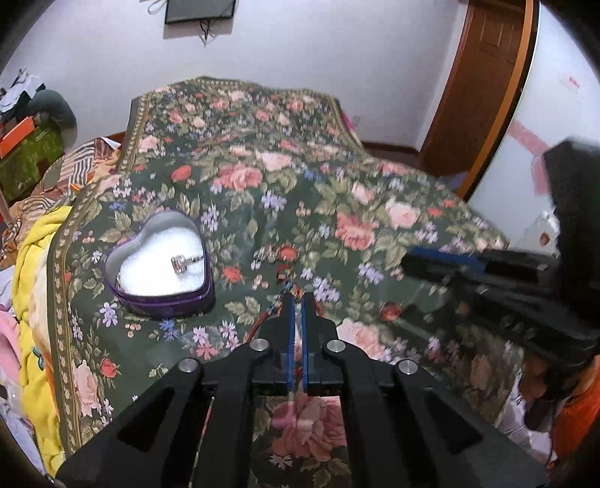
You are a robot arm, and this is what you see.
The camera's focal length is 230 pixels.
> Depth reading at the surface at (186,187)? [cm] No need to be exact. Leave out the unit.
24
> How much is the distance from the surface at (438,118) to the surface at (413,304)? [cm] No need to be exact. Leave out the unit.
213
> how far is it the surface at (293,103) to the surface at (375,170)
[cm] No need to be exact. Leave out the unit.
49
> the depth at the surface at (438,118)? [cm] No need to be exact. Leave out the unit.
159
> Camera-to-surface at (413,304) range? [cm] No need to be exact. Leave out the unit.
20
